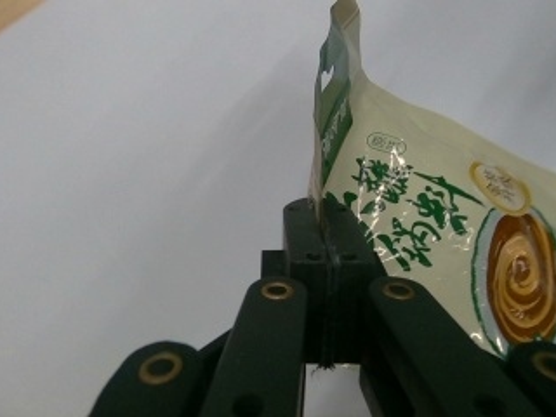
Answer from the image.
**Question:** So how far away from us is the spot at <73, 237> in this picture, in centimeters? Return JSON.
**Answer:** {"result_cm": 19.0}

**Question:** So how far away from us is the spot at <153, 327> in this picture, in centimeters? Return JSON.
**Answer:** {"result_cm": 16.6}

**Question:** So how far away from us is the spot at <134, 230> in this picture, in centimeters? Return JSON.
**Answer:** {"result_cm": 18.9}

